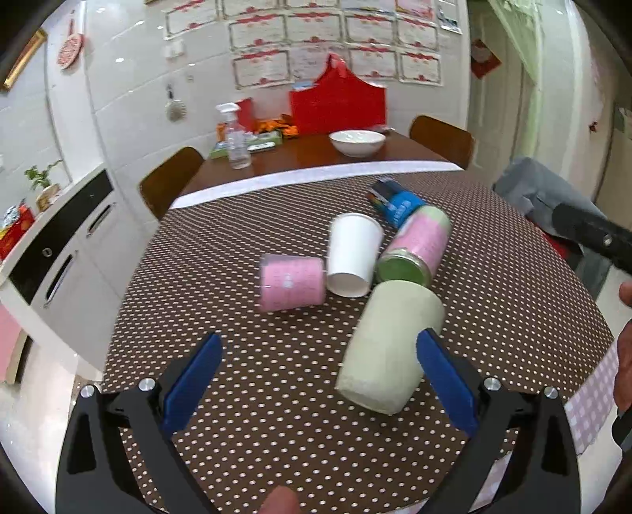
If a point cloud filter discards everything beyond a cutoff distance, which of the spray bottle at [240, 159] or the white paper cup at [356, 234] could survive while the other is cut?
A: the white paper cup
B: the spray bottle
Answer:
A
From the camera's view, which side of the white paper cup at [356, 234] should I push, right or left, to slide it toward the spray bottle at [240, 159]?
A: right
B: left
Answer:
A
With x counting up from the image's left edge, would assigning the spray bottle at [240, 159]'s x to the white paper cup at [356, 234] by mistake give an x that is too large or too small?
A: too large
B: too small
Answer:
B
